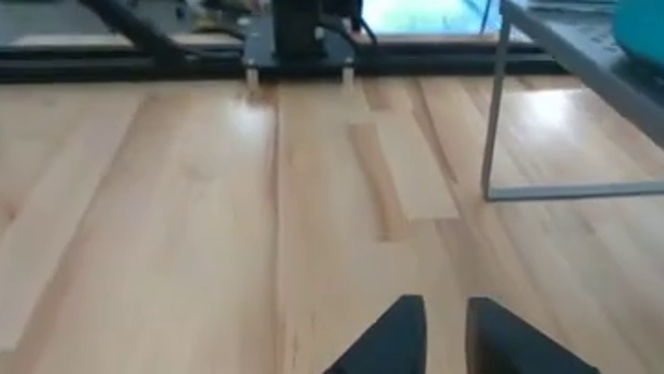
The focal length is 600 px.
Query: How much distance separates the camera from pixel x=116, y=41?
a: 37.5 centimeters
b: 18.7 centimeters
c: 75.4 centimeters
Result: c
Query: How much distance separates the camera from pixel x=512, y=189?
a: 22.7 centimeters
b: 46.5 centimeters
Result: b
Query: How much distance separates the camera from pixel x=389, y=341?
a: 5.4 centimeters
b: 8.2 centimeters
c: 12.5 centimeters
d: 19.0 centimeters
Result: b
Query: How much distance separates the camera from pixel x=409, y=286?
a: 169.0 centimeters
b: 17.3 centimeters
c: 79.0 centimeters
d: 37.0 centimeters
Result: d
